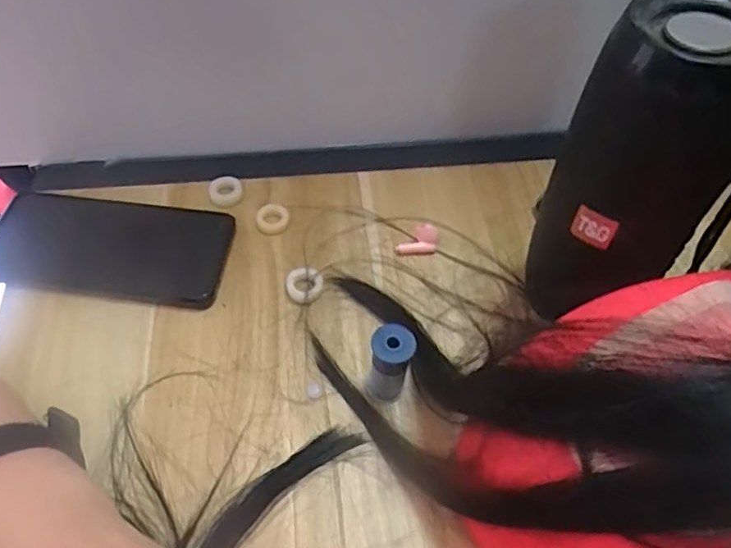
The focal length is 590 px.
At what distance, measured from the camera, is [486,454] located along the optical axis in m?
0.265

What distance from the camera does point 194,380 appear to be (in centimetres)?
33.4

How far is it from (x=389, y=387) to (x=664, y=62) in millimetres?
203

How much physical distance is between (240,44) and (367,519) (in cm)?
26.5

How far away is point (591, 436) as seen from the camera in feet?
0.729

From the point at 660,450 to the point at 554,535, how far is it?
0.051 metres

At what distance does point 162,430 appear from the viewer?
1.030ft

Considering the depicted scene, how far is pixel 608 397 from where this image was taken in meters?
0.221

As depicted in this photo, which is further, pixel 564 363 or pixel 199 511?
pixel 199 511

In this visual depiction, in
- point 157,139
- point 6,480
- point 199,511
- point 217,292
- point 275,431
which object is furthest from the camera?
point 157,139

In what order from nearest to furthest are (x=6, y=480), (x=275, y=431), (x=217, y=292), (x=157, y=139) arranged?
(x=6, y=480) → (x=275, y=431) → (x=217, y=292) → (x=157, y=139)

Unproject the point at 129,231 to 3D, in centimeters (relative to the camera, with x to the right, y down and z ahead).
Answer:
(-16.5, -2.9, 39.4)

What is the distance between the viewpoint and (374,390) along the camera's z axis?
33.8 centimetres

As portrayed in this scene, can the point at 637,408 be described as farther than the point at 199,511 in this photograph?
No

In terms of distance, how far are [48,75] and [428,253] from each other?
0.264 m

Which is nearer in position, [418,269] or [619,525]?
[619,525]

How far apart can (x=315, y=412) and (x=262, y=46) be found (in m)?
0.212

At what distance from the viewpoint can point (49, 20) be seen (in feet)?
0.938

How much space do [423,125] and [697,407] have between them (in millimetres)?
298

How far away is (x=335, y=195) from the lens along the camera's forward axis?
16.86 inches

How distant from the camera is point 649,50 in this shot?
0.808ft

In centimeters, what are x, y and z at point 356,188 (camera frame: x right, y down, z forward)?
(-0.8, -6.3, 43.6)

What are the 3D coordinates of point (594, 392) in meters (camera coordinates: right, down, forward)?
(0.082, 0.043, 0.224)
